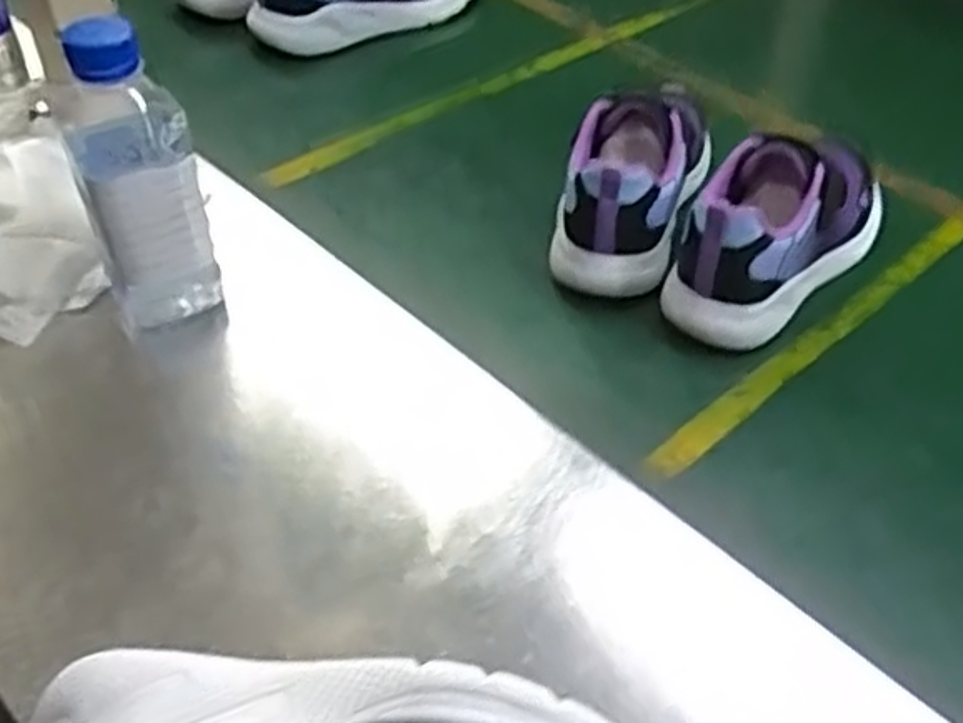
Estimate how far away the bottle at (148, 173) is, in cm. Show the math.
Edges: (89, 16), (183, 318)
Physical size across the view ≈ 16.6 cm
Size in the image = √((183 − 89)² + (318 − 16)²) = 316 px
Focal length ≈ 1030 px
Distance = focal length × physical size / size in the image = 1030 × 16.6 / 316 = 54.1 cm
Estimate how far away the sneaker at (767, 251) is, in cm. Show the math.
Edges: (846, 144), (697, 340)
Physical size across the view ≈ 15.1 cm
Size in the image = √((846 − 697)² + (340 − 144)²) = 246 px
Distance = focal length × physical size / size in the image = 1030 × 15.1 / 246 = 63.2 cm
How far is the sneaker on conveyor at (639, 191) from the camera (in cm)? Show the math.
Edges: (666, 85), (616, 298)
Physical size across the view ≈ 14.5 cm
Size in the image = √((666 − 616)² + (298 − 85)²) = 219 px
Distance = focal length × physical size / size in the image = 1030 × 14.5 / 219 = 68.2 cm
